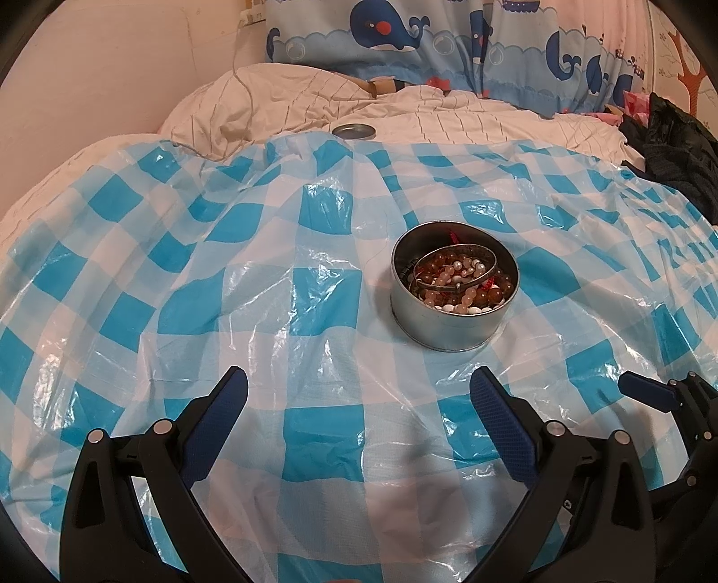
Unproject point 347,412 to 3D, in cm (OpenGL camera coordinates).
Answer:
(-0.6, -7.5, -16.3)

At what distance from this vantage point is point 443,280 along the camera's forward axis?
208 mm

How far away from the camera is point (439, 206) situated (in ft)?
0.96

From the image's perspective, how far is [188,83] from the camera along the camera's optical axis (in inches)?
23.42

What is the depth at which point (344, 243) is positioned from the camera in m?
0.25

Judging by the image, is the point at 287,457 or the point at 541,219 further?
the point at 541,219

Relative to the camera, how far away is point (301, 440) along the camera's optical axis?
0.522ft

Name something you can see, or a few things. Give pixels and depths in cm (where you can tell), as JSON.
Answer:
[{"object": "flat metal lid", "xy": [353, 131], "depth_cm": 55.9}, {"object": "metal bangle", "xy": [455, 265]}, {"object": "round metal tin", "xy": [453, 329], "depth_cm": 17.7}, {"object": "blue-and-white checked plastic sheet", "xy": [251, 287], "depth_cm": 20.0}, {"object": "striped white duvet", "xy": [449, 120], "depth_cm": 57.7}]

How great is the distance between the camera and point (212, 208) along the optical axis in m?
0.36

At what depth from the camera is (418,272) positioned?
21.9 cm

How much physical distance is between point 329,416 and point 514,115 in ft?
2.95

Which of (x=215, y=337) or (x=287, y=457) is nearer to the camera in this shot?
(x=287, y=457)

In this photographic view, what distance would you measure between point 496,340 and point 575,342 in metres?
0.07

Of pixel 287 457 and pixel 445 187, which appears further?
pixel 445 187

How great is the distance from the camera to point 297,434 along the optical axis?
16.2cm

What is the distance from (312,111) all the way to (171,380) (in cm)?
74.1

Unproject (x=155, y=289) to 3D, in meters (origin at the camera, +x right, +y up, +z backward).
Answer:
(-0.210, 0.003, -0.233)

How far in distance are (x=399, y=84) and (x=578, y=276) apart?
89.2 cm
